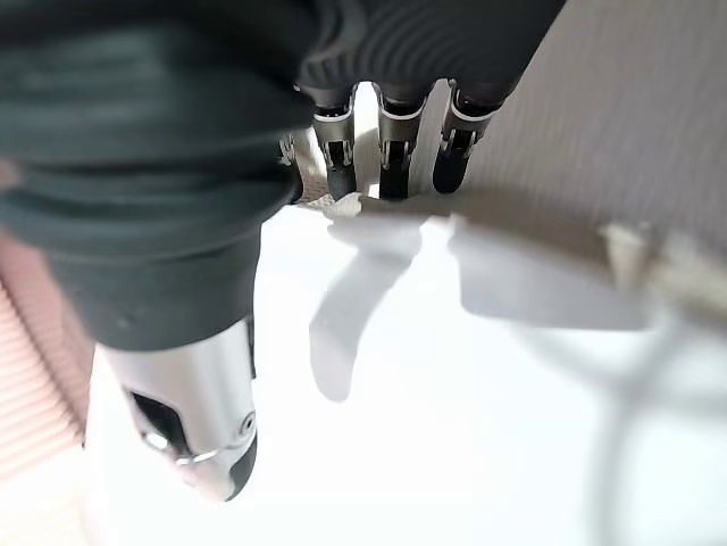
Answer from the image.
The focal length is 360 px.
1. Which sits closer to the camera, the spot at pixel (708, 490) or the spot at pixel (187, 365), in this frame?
spot at pixel (187, 365)
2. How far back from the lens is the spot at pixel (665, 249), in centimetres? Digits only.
15.1
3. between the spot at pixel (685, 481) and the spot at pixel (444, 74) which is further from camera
spot at pixel (685, 481)
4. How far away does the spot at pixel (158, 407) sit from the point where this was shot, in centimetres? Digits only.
7.4
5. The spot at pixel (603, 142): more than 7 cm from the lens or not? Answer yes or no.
Yes
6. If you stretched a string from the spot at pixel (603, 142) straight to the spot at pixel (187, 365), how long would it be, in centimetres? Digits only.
18.6
